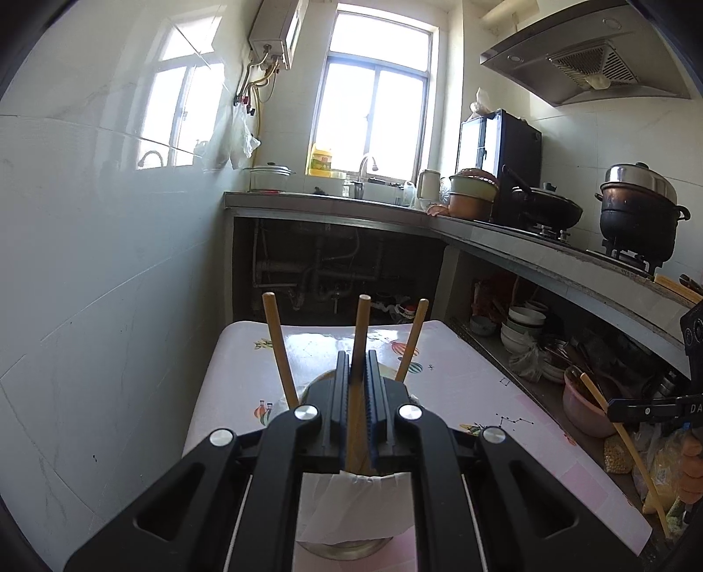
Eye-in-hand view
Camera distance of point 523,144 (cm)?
100.2 cm
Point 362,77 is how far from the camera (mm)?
1495 mm
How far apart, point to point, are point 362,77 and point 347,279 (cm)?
149.5 cm
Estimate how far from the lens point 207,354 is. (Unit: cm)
97.7 cm
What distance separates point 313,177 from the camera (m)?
1.578 m
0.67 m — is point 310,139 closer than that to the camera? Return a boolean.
false
